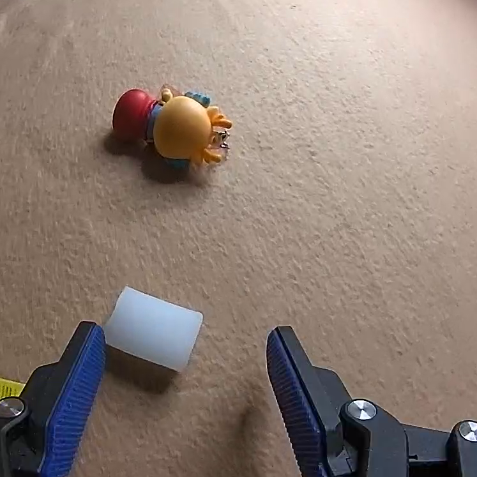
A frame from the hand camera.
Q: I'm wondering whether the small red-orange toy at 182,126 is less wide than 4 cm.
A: Yes.
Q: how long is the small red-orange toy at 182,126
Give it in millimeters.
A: Approx. 52 mm.
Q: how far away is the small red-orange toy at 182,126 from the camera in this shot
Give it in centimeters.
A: Approx. 16.1 cm.
